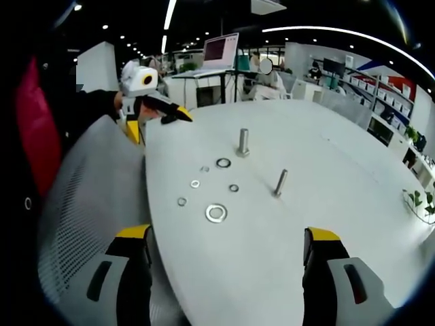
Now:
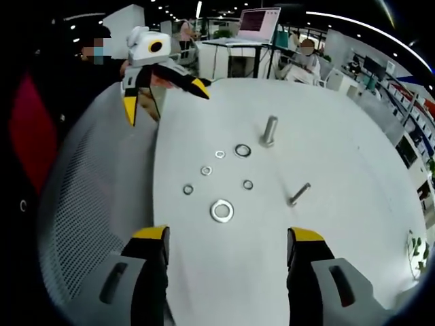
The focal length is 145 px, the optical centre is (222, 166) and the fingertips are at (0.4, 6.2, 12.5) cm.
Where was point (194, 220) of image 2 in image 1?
[192, 225]
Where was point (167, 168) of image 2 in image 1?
[159, 187]
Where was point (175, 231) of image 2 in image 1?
[176, 238]
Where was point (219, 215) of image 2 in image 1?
[214, 217]
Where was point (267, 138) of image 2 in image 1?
[242, 149]
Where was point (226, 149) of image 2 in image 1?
[209, 164]
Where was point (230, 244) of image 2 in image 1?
[230, 239]
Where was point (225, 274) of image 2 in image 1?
[232, 268]
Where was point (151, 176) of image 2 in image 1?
[146, 195]
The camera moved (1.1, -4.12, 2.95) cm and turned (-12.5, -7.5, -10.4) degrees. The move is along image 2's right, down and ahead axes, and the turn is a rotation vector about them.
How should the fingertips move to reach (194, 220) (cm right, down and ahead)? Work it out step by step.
Same point in image 1: (192, 225)
Lens distortion: small
Without the rotation = (192, 225) rotated by (12.5, 7.5, 10.4) degrees = (206, 186)
Shift in y = 186 - 220 = -34 px
Pixels from centre = 186 - 166 = 20 px
Depth = (focal length · move down - pixels from centre · move ahead) / shift = (145 · (-4.12) - 20 · 2.95) / (-34) = (-597.4 - 59) / (-34) = -656.4 / (-34) = 19.3 cm
Right of the camera ≈ -4.0 cm
Down from the camera ≈ 7.7 cm
From the fingertips = (right, down, depth) - fingertips = (-4.0, 7.7, 19.3) - (0.4, 6.2, 12.5) = (-4.4, 1.5, 6.8) cm
Between the fingers? no
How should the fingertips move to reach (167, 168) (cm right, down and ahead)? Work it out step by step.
Same point in image 1: (159, 187)
Lens distortion: small
Without the rotation = (159, 187) rotated by (12.5, 7.5, 10.4) degrees = (181, 146)
Shift in y = 146 - 168 = -22 px
Pixels from centre = 146 - 166 = -20 px
Depth = (focal length · move down - pixels from centre · move ahead) / shift = (145 · (-4.12) - (-20) · 2.95) / (-22) = (-597.4 - (-59)) / (-22) = -538.4 / (-22) = 24.5 cm
Right of the camera ≈ -9.9 cm
Down from the camera ≈ 0.3 cm
From the fingertips = (right, down, depth) - fingertips = (-9.9, 0.3, 24.5) - (0.4, 6.2, 12.5) = (-10.3, -5.9, 12.0) cm
Between the fingers? no
